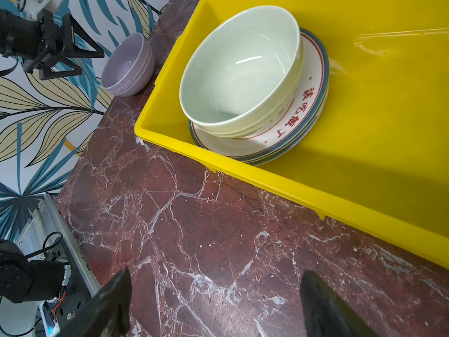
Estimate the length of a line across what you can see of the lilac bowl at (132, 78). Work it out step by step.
Actual size ≈ 14.1 cm
Opposite edges: (114, 94), (146, 39)
Size in pixels = √((146 − 114)² + (94 − 39)²) = 64 px
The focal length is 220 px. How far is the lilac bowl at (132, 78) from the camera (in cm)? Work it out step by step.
Depth = focal length × actual size / size in pixels = 220 × 14.1 / 64 = 48.5 cm
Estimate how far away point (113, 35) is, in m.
0.657
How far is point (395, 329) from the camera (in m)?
0.175
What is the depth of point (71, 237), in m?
0.480
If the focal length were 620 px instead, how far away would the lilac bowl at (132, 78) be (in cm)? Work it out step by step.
Depth = focal length × actual size / size in pixels = 620 × 14.1 / 64 = 136.6 cm
